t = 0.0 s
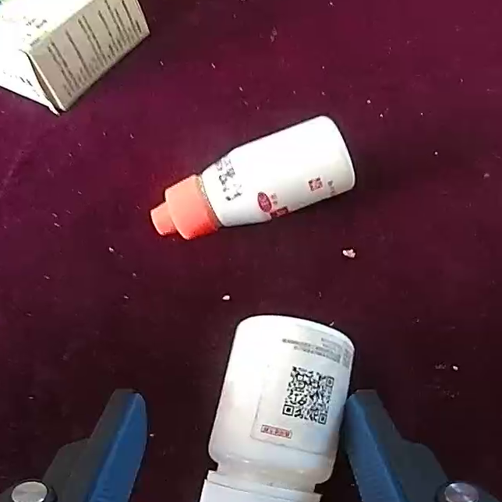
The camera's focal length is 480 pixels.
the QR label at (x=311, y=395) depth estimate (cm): 11
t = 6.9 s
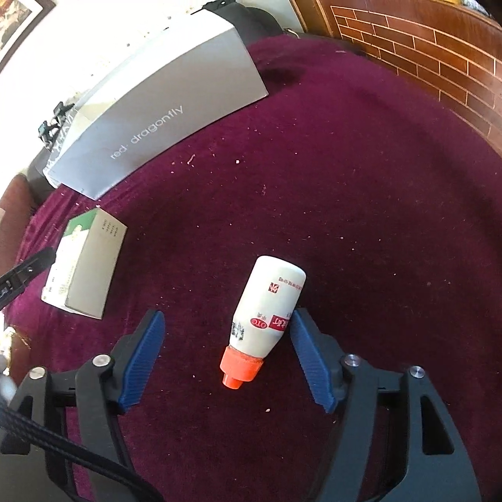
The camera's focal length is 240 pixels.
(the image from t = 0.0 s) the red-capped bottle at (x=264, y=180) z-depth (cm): 14
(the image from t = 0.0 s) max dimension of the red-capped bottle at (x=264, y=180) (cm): 7
